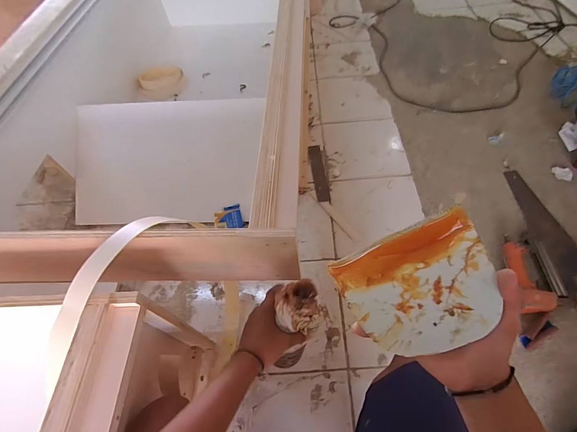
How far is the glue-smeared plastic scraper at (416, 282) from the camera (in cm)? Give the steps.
Edge pixels: (357, 322), (490, 259)
Actual size ≈ 14.5 cm
Apparent size = √((490 − 357)² + (322 − 259)²) = 147 px
Focal length ≈ 310 px
Distance from the camera = focal length × actual size / apparent size = 310 × 14.5 / 147 = 30.6 cm
